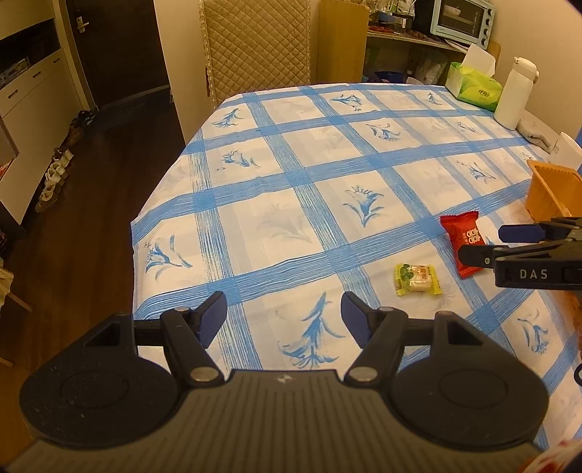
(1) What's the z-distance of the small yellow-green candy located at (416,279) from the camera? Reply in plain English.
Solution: Seen from the camera, the small yellow-green candy located at (416,279) lies at a depth of 22.1 centimeters.
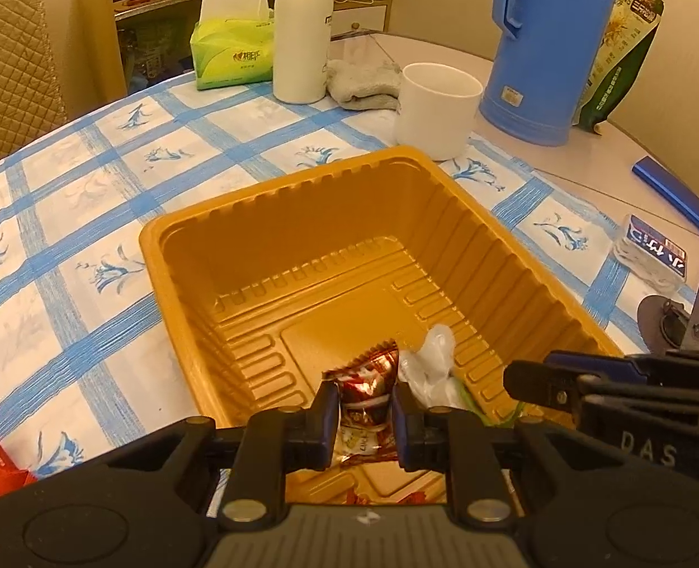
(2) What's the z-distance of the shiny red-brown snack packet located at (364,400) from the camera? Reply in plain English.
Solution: Seen from the camera, the shiny red-brown snack packet located at (364,400) lies at a depth of 14.6 centimeters.
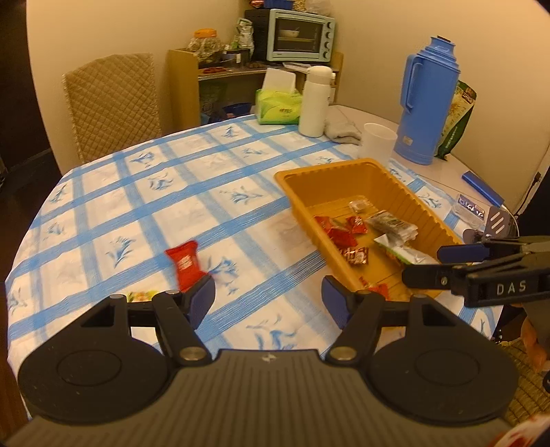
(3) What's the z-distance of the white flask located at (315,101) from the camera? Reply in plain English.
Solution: Seen from the camera, the white flask located at (315,101) lies at a depth of 58.2 centimeters.
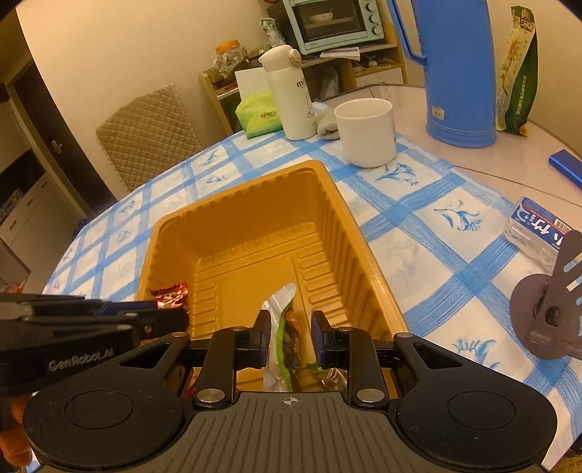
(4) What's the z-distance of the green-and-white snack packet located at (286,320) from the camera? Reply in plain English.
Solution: Seen from the camera, the green-and-white snack packet located at (286,320) lies at a depth of 21.8 centimeters.
